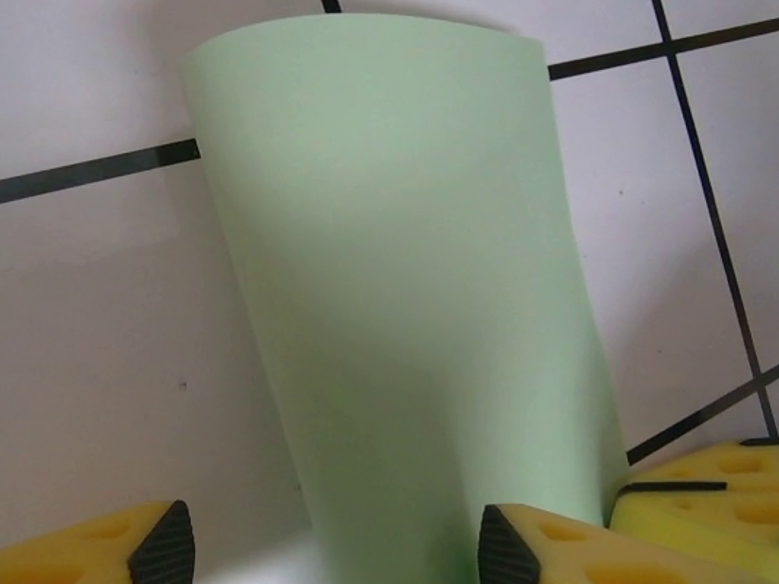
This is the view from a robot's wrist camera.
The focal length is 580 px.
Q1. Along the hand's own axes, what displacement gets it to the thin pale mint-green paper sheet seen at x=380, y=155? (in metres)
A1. right 0.010; up 0.049; forward 0.056

